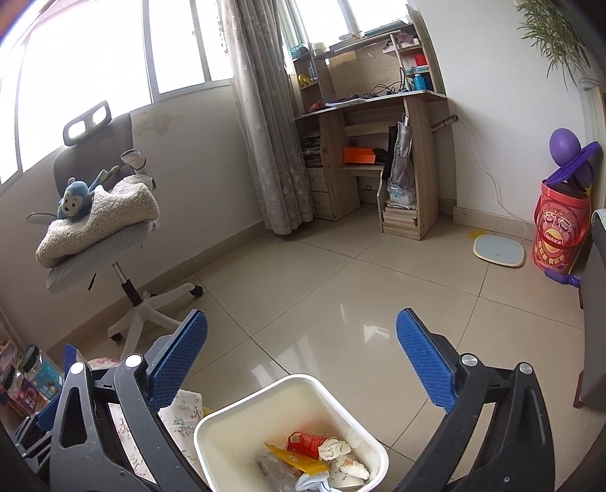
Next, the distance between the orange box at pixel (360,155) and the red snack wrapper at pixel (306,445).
About 1433 mm.
